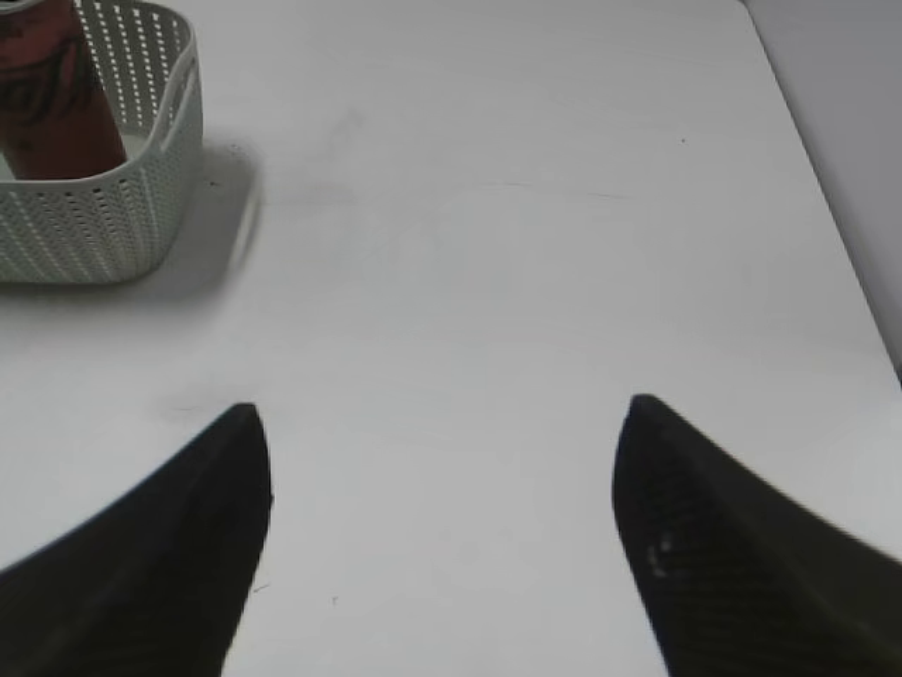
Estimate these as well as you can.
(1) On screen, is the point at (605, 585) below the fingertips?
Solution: Yes.
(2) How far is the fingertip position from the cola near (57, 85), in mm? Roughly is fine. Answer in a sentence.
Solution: The gap from the gripper tips to the cola near (57, 85) is around 295 millimetres.
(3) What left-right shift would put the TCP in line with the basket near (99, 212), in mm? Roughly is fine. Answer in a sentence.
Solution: Compared with the fingertips, the basket near (99, 212) sits off to the side by 156 millimetres left.
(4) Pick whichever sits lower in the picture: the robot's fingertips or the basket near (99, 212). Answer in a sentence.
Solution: The robot's fingertips are lower in the picture.
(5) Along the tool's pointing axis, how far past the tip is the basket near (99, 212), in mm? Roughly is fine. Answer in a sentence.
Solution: Along where the gripper points, the separation between its tips and the basket near (99, 212) is 216 millimetres.
